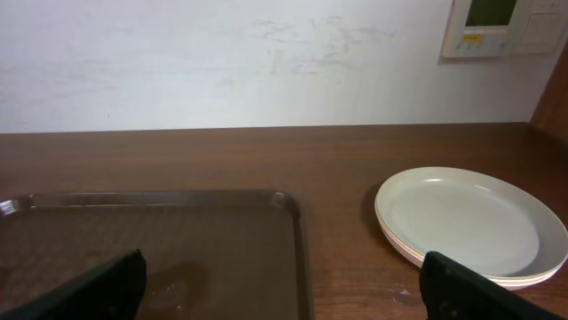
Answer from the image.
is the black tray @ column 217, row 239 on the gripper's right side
no

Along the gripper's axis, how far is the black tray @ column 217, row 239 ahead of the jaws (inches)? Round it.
8 in

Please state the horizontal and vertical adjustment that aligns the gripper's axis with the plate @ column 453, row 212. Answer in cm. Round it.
right by 21 cm / down by 14 cm

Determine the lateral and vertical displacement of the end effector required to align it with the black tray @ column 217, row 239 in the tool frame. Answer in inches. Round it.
left by 3 in / down by 6 in

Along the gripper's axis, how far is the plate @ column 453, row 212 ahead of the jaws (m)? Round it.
0.23 m

